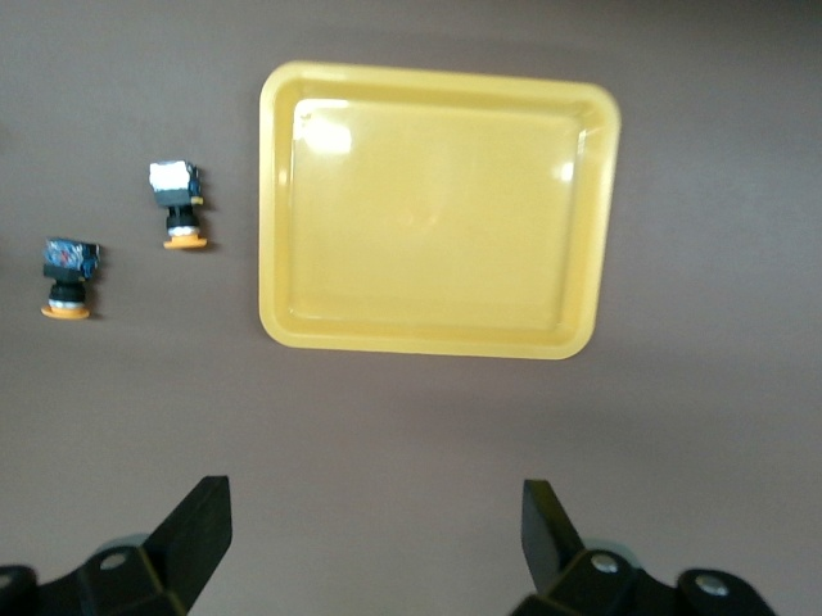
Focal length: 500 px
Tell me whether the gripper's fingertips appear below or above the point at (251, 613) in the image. above
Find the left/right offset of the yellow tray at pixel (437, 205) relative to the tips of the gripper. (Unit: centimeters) right 3.7
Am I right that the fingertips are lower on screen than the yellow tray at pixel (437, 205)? yes
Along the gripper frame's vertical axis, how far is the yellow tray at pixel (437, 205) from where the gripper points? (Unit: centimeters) up 12.4
